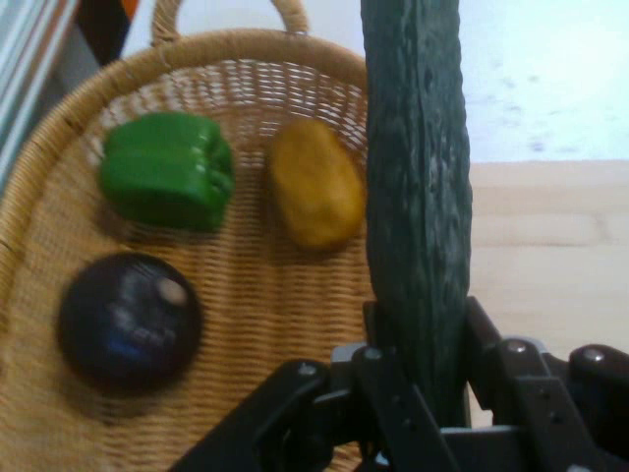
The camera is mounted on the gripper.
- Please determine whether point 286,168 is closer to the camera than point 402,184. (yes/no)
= No.
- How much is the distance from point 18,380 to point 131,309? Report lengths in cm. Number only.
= 8.6
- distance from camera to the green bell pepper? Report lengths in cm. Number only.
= 36.9
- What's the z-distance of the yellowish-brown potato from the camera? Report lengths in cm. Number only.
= 36.9
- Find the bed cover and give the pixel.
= Not found.
